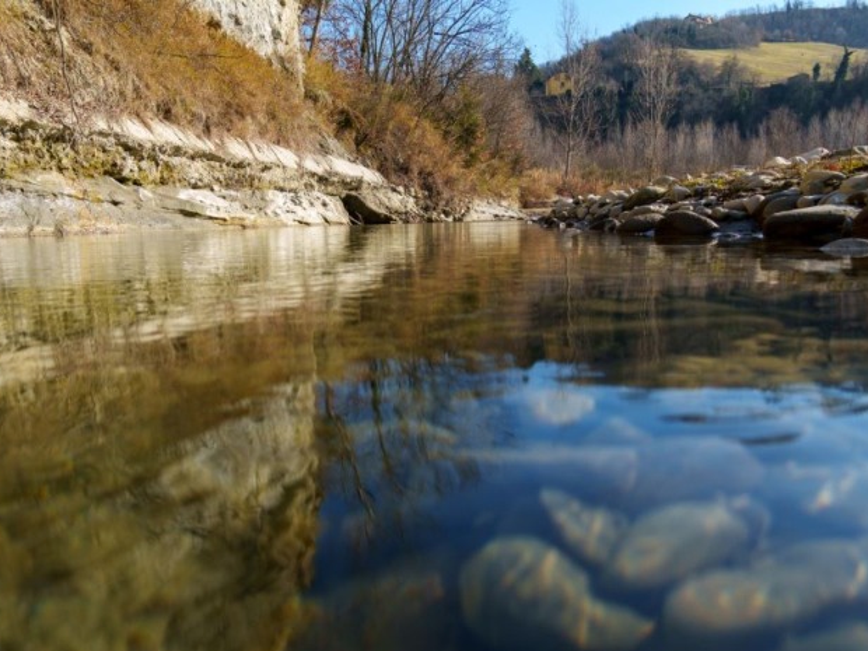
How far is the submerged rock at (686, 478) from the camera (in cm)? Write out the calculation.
Edges: (627, 492), (763, 468)
Actual size ≈ 21.3 cm
Size in the image = sqrt((763 - 627)^2 + (492 - 468)^2) = 138 px
Focal length ≈ 620 px
Distance = focal length * actual size / size in the image = 620 * 21.3 / 138 = 95.7 cm
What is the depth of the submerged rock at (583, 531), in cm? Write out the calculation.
Edges: (539, 496), (620, 540)
Actual size ≈ 12.2 cm
Size in the image = sqrt((620 - 539)^2 + (540 - 496)^2) = 92 px
Distance = focal length * actual size / size in the image = 620 * 12.2 / 92 = 82.2 cm
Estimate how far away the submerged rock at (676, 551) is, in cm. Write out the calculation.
Edges: (606, 578), (742, 520)
Actual size ≈ 18.5 cm
Size in the image = sqrt((742 - 606)^2 + (578 - 520)^2) = 148 px
Distance = focal length * actual size / size in the image = 620 * 18.5 / 148 = 77.5 cm
